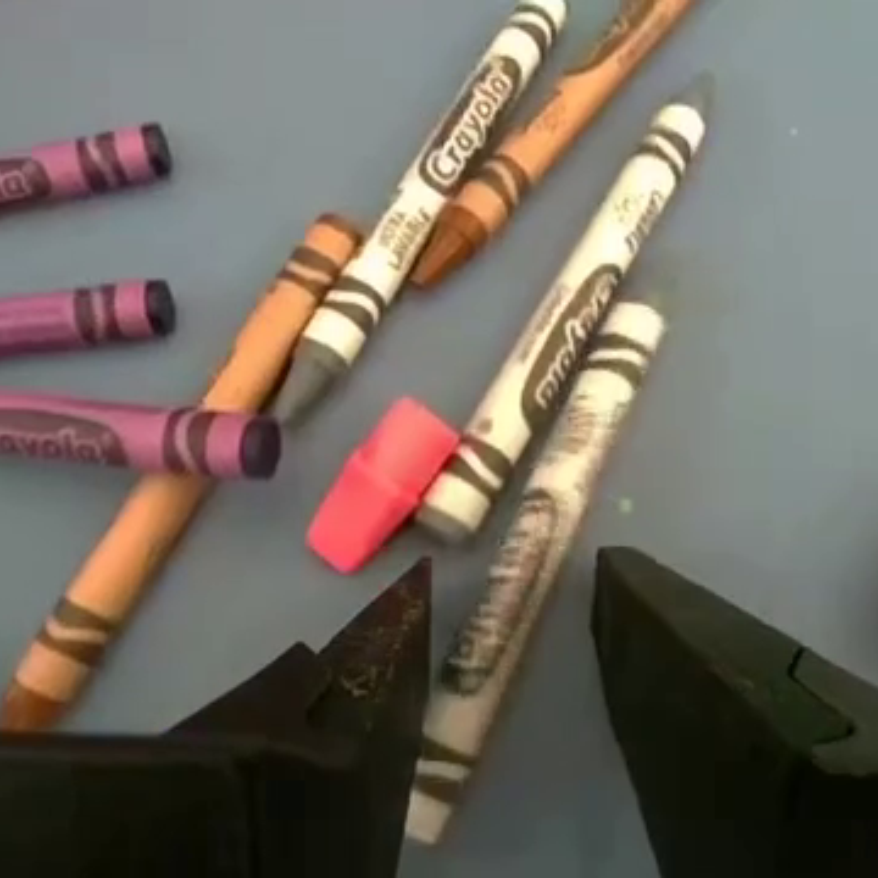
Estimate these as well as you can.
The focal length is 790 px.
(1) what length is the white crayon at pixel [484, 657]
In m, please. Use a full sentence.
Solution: End to end, the white crayon at pixel [484, 657] spans about 0.078 m.
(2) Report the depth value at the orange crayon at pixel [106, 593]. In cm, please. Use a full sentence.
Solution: Looking through the camera, the orange crayon at pixel [106, 593] is about 10.5 cm away.
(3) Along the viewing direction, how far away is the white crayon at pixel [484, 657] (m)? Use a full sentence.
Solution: The distance between the lens and the white crayon at pixel [484, 657] is 0.102 m.
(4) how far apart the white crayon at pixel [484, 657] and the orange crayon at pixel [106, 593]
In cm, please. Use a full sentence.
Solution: The estimated distance from the orange crayon at pixel [106, 593] to the white crayon at pixel [484, 657] is 5.1 cm.
